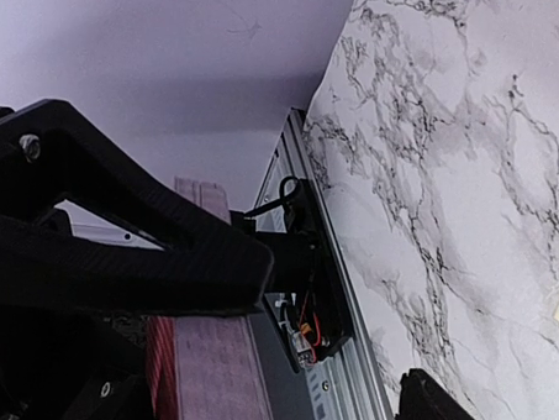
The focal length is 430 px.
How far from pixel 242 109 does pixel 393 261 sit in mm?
331

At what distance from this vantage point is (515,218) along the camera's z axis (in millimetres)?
205

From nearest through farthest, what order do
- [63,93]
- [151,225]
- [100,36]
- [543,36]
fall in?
[151,225], [543,36], [100,36], [63,93]

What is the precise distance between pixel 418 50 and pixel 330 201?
18.2 centimetres

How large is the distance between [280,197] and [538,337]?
0.381 metres

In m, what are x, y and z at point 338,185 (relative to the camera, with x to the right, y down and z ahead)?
(0.058, -0.023, 0.412)

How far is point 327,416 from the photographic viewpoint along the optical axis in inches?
15.00

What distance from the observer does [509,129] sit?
0.212m

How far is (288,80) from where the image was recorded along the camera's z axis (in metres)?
0.532

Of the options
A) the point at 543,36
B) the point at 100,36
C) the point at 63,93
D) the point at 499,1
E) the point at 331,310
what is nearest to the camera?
the point at 543,36

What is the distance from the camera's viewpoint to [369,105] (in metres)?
0.365

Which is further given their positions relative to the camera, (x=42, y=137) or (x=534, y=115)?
(x=534, y=115)

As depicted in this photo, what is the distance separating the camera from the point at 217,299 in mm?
72

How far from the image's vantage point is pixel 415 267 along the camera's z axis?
287mm

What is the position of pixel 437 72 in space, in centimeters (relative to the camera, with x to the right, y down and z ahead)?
(11.2, -9.6, 27.5)

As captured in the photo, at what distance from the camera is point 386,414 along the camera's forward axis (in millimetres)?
295

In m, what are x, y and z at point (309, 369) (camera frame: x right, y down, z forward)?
(0.032, 0.172, 0.437)

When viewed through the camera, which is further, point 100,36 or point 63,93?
point 63,93

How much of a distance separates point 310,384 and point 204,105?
0.370 meters

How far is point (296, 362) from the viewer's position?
0.446m

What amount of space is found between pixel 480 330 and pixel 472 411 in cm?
5.0

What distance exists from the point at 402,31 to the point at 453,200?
154 millimetres

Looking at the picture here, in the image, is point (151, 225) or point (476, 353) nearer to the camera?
point (151, 225)
